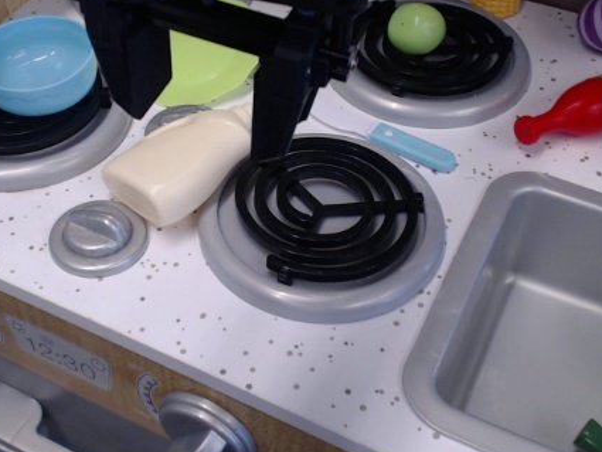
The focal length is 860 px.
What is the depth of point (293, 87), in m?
0.264
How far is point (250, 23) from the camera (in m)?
0.270
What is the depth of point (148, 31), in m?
0.302
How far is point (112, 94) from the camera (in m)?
0.305
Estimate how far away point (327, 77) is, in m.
0.268
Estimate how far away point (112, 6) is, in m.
0.273
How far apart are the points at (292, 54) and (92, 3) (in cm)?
6.8
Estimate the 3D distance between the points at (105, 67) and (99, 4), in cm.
2.7
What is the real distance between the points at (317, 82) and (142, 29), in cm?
6.4
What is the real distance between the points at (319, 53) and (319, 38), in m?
0.004
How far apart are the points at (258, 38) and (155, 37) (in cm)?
5.6
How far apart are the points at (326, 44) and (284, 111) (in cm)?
2.5
